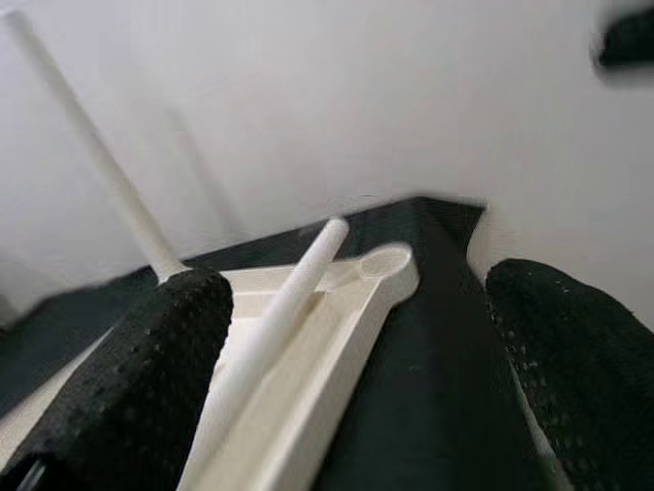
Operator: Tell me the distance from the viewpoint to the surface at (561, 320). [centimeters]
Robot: Approximately 7.5 cm.
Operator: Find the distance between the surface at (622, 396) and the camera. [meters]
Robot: Maybe 0.062 m.
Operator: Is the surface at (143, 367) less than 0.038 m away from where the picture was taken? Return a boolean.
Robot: false
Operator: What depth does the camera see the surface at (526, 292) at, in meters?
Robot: I'd say 0.084 m.
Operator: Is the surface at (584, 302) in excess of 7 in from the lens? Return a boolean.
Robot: false
